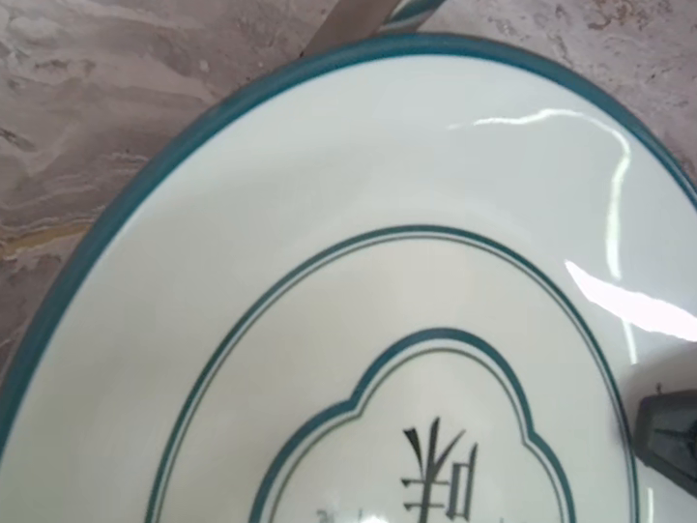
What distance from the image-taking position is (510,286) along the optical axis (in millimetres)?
164

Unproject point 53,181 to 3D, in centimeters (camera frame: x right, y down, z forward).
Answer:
(-6.4, -1.6, 13.4)

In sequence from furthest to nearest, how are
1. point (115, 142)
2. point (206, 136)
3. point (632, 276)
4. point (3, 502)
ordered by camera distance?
1. point (632, 276)
2. point (115, 142)
3. point (206, 136)
4. point (3, 502)

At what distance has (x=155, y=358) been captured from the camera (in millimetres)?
113

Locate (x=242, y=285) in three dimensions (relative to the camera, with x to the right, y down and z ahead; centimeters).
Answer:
(-2.1, 0.4, 12.5)

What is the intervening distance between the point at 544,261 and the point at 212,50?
0.10 metres

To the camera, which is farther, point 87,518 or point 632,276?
point 632,276

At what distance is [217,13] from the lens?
157 millimetres

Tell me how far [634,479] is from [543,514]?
0.03 metres

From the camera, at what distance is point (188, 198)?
0.11 meters

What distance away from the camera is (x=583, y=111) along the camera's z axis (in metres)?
0.16

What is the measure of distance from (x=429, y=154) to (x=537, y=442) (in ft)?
0.24

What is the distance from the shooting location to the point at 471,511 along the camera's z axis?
0.16 m

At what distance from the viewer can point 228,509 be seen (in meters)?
0.12

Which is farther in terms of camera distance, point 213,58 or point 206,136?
point 213,58

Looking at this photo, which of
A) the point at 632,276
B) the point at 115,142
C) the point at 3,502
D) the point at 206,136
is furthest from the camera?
the point at 632,276

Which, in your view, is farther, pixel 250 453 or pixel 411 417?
pixel 411 417

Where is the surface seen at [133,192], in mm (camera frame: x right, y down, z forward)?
(-37, -11, 108)

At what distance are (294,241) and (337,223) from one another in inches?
0.44

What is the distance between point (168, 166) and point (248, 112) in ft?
0.06

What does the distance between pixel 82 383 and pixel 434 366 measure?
8.1 cm

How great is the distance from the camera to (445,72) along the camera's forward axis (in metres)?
0.14

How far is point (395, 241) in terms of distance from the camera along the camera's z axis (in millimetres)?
147
